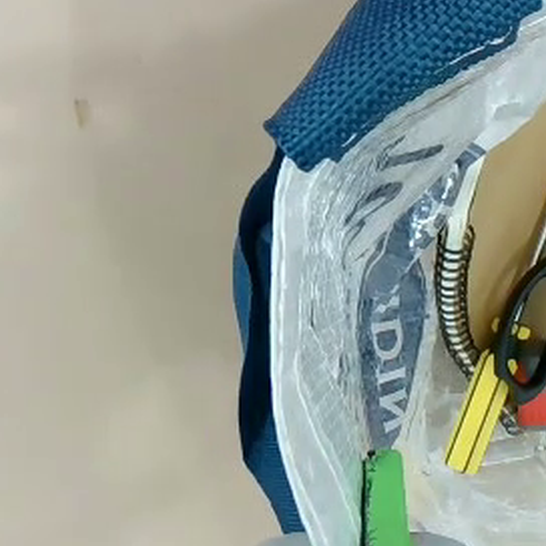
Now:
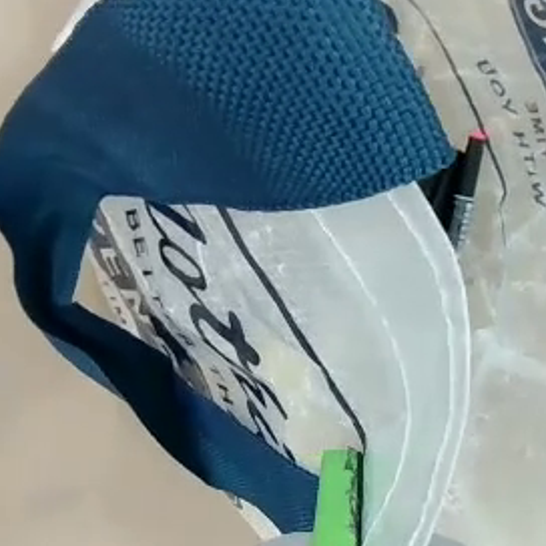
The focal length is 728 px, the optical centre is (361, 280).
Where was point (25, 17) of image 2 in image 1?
out of view
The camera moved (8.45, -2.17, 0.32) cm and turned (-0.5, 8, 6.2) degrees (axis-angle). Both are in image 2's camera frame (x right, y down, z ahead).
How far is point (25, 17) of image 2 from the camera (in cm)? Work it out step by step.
In image 1: out of view, so can't triangulate
Estimated depth ≈ 35.9 cm
